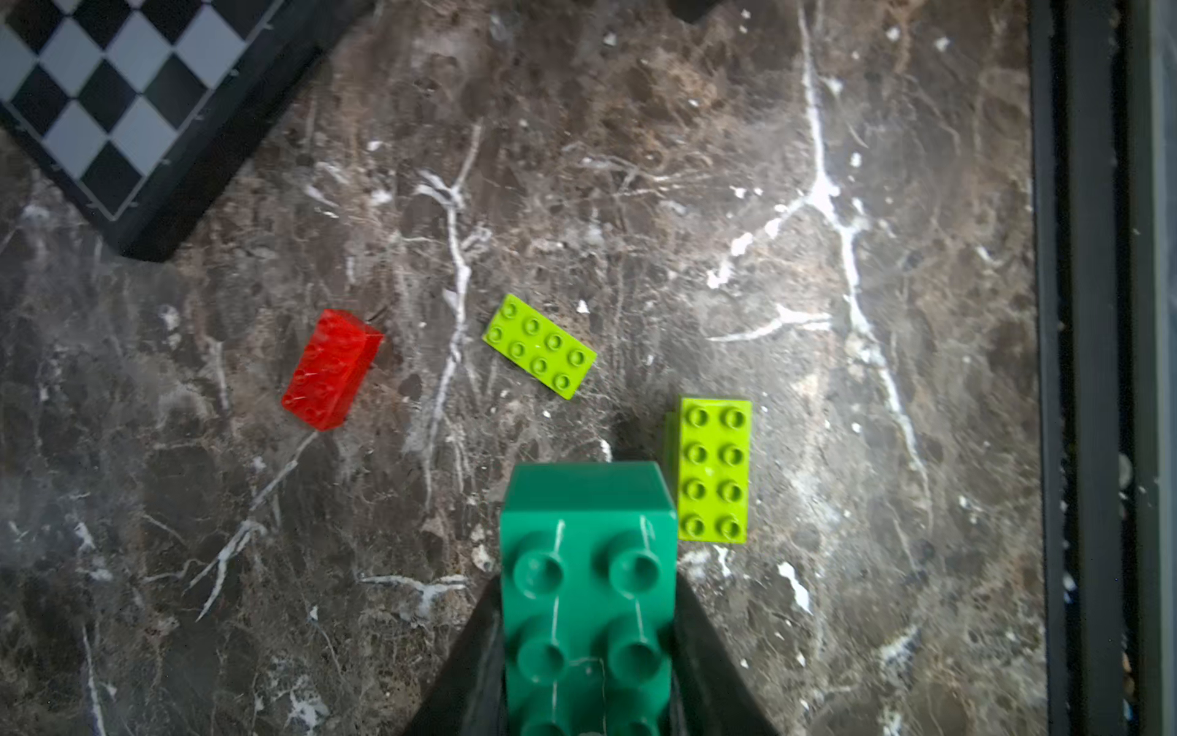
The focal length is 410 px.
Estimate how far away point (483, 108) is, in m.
0.256
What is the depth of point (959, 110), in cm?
23.3
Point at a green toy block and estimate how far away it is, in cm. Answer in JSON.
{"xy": [590, 519], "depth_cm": 7.3}
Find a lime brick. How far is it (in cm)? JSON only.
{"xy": [708, 427], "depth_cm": 19.5}
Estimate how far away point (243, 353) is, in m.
0.275
